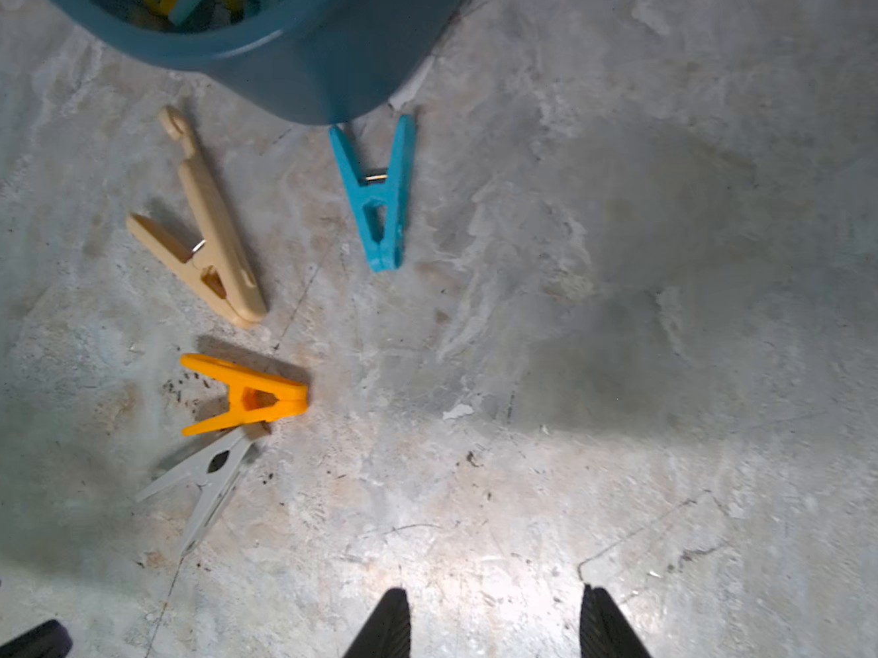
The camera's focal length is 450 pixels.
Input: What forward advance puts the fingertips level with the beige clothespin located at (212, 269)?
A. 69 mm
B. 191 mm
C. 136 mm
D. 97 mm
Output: D.
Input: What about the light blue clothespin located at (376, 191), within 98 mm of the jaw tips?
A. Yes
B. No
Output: B.
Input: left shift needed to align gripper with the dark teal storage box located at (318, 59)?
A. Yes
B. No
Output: A.
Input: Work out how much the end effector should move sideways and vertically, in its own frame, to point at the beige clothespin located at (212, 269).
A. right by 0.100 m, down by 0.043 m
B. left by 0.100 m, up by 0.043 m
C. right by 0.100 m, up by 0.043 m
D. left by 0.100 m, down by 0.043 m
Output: B.
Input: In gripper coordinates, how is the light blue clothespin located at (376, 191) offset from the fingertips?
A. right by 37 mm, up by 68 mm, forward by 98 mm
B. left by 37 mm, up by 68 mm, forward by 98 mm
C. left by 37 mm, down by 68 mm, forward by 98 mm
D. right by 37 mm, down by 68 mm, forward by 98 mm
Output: B.
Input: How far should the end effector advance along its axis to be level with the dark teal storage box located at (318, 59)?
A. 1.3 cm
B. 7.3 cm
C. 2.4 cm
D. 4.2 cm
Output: B.
